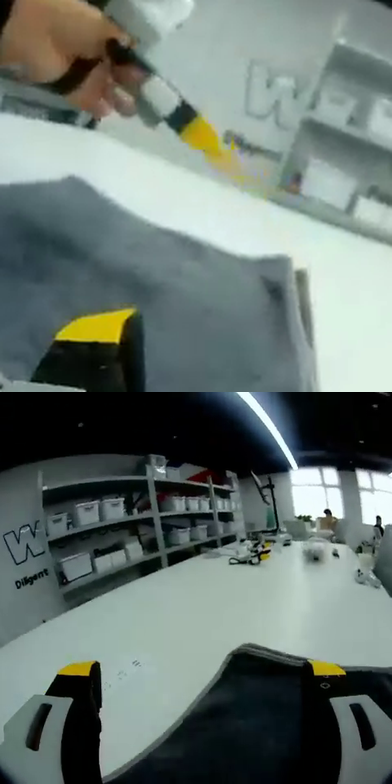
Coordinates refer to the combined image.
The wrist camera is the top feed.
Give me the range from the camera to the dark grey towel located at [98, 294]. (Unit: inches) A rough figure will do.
10 inches
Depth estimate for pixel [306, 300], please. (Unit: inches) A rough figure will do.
12 inches
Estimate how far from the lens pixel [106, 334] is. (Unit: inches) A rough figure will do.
4 inches
